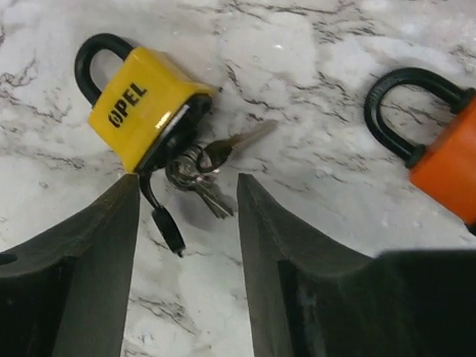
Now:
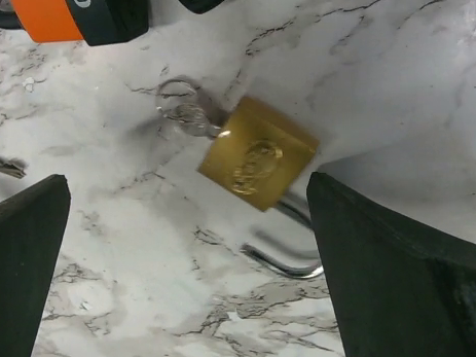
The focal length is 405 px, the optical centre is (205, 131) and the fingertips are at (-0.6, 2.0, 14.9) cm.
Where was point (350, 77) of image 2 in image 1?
out of view
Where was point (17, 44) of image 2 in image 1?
[350, 141]
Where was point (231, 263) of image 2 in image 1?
out of view
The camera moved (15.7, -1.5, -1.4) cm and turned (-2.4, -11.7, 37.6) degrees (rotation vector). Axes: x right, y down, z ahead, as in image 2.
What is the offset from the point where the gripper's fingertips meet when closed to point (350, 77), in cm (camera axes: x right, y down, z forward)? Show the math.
Same point in image 1: out of view, so can't triangulate
Estimated depth ≈ 13.0 cm
Right of the camera = (x - centre x) × depth / focal length = (350 - 205) × 13.0 / 405 = 4.7 cm
Down from the camera = (y - centre y) × depth / focal length = (77 - 131) × 13.0 / 405 = -1.7 cm
Offset = (right, down, depth) - fingertips = (4.7, -1.7, 13.0) - (-0.6, 2.0, 14.9) = (5.3, -3.7, -1.9) cm
Between the fingers? no
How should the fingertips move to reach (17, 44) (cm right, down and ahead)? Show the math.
Same point in image 1: (350, 141)
Lens distortion: small
Without the rotation = (350, 141) rotated by (2.4, 11.7, -37.6) degrees = (414, -3)
Disparity in x = 414 - 17 = 397 px
Pixels from centre = 414 - 205 = 209 px
Depth = (focal length × move right - pixels from centre × move ahead) / disparity = (405 × 15.7 - 209 × (-1.4)) / 397 = (6358.5 - (-292.6)) / 397 = 6651.1 / 397 = 16.8 cm
Right of the camera = (x - centre x) × depth / focal length = (17 - 205) × 16.8 / 405 = -7.8 cm
Down from the camera = (y - centre y) × depth / focal length = (44 - 131) × 16.8 / 405 = -3.6 cm
Offset = (right, down, depth) - fingertips = (-7.8, -3.6, 16.8) - (-0.6, 2.0, 14.9) = (-7.2, -5.6, 1.9) cm
Between the fingers? no
